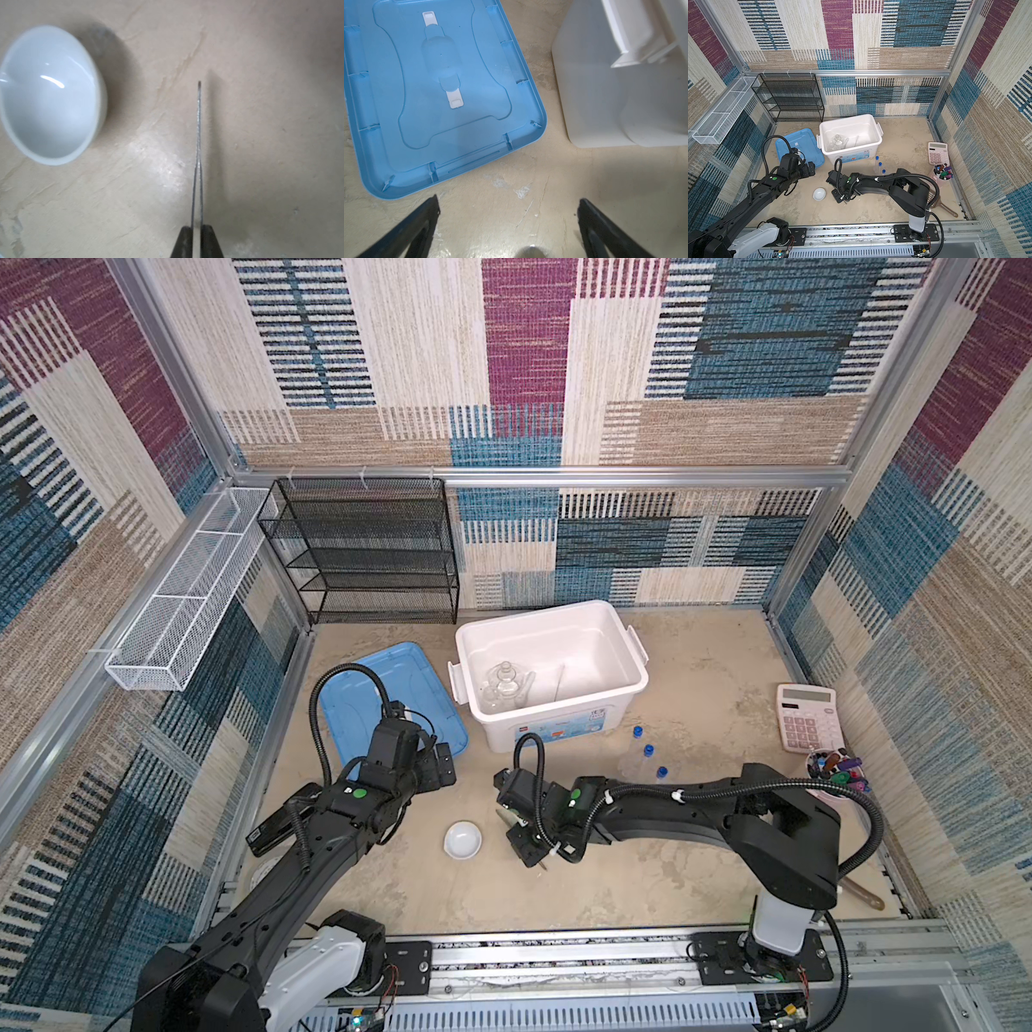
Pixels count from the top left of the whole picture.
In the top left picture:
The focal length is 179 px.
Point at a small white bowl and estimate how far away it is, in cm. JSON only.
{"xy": [51, 95], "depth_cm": 10.4}
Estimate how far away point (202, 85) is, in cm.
10.0
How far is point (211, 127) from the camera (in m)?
0.10
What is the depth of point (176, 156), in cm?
10.7
